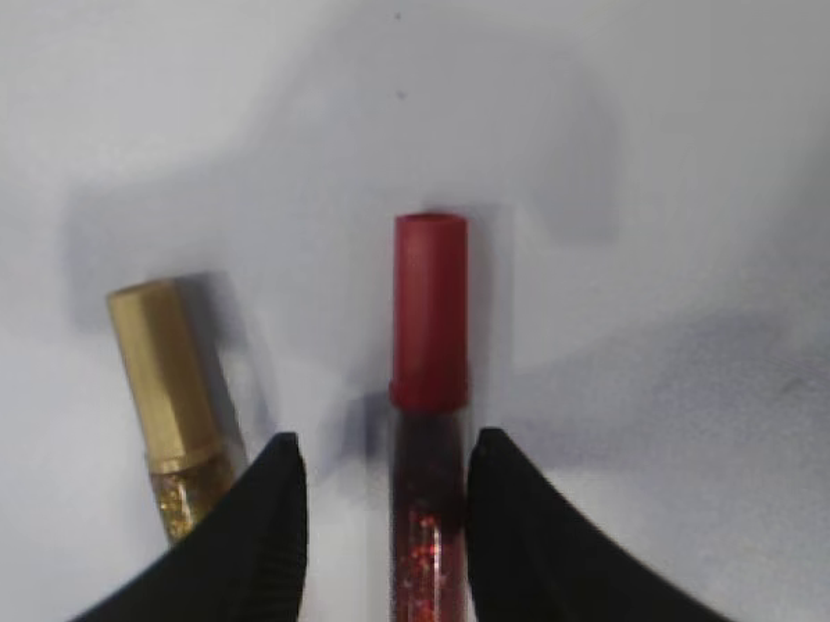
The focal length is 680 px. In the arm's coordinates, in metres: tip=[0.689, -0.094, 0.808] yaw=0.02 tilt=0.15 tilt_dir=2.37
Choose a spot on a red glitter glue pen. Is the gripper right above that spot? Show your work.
Red glitter glue pen: pixel (428, 418)
Spot straight below the gripper: (382, 450)
Gap right in the image ≈ 0.008 m
Gap up in the image ≈ 0.010 m
Image right, in the arm's axes = (cos(yaw), sin(yaw)) = (cos(0.02), sin(0.02)) = (1.000, 0.020)
Image up, in the arm's axes = (-sin(yaw), cos(yaw)) = (-0.020, 1.000)
Move = gap right × image right + gap up × image up = 0.008 × (1.000, 0.020) + 0.010 × (-0.020, 1.000) = (0.008, 0.010) m
Target = tip + move = (0.689, -0.094) + (0.008, 0.010) = (0.697, -0.084) m
Distance to move = √(0.008² + 0.010²) = 0.013 m
Lined up (within 0.02 m)? 0.013 < 0.02, so yes
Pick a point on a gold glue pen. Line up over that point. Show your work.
Gold glue pen: pixel (175, 403)
Spot straight below the gripper: (382, 450)
Gap right in the image ≈ -0.036 m
Gap up in the image ≈ 0.010 m
Image right, in the arm's axes = (cos(yaw), sin(yaw)) = (cos(0.02), sin(0.02)) = (1.000, 0.020)
Image up, in the arm's axes = (-sin(yaw), cos(yaw)) = (-0.020, 1.000)
Move = gap right × image right + gap up × image up = -0.036 × (1.000, 0.020) + 0.010 × (-0.020, 1.000) = (-0.036, 0.009) m
Target = tip + move = (0.689, -0.094) + (-0.036, 0.009) = (0.653, -0.085) m
Distance to move = √((-0.036)² + 0.009²) = 0.037 m
Lined up before the move (within 0.02 m)? 0.037 ≥ 0.02, so no
